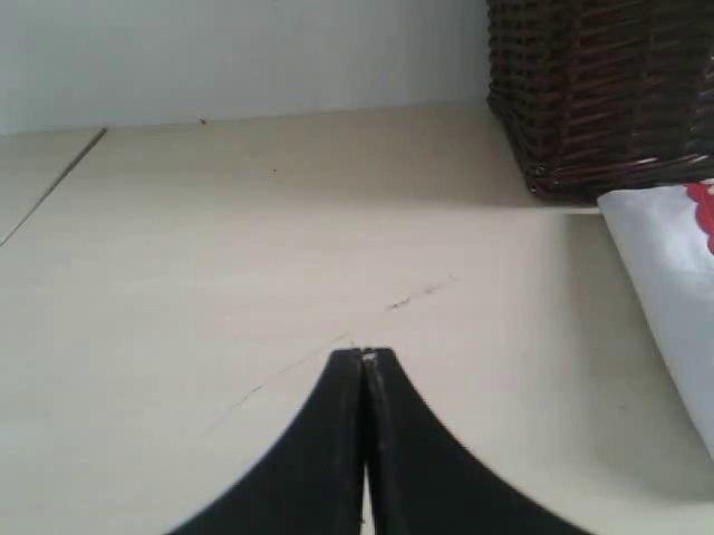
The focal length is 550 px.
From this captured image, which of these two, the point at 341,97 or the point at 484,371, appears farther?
the point at 341,97

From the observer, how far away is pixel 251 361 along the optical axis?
35.5 cm

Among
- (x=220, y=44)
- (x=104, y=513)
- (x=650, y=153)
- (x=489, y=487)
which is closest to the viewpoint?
(x=489, y=487)

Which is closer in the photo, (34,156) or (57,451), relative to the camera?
(57,451)

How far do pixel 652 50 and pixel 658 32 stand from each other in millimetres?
12

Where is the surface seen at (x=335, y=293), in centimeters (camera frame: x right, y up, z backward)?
(-1.4, -3.7, -40.0)

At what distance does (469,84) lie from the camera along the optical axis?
64.8 cm

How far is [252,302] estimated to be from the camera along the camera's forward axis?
40.2 centimetres

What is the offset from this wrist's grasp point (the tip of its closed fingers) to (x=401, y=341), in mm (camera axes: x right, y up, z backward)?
(28, -32, -235)

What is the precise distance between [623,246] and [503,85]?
0.23 metres

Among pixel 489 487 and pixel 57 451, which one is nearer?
pixel 489 487

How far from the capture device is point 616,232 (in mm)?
412

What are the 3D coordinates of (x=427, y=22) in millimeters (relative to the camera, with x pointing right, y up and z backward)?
(80, 242, -607)

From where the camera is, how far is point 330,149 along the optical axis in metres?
0.59

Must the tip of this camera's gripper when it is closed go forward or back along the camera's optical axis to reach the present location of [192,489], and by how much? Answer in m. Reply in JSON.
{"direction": "forward", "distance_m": 0.167}

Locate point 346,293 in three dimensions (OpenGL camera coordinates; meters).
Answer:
(-0.006, -0.037, -0.399)

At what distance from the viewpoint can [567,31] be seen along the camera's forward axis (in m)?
0.39

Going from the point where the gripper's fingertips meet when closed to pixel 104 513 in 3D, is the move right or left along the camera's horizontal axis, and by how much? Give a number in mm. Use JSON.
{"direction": "left", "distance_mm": 129}

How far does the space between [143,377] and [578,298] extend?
0.952ft

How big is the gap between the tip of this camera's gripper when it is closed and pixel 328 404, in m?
0.03

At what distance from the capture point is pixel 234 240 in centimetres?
47.2

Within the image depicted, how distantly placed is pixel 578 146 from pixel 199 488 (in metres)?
0.36

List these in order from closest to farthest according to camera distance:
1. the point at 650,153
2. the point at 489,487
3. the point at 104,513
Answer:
the point at 489,487 < the point at 104,513 < the point at 650,153

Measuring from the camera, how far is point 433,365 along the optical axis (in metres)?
0.34

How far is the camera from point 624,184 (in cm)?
44.5

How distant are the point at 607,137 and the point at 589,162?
2.3cm

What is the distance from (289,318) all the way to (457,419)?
0.453ft
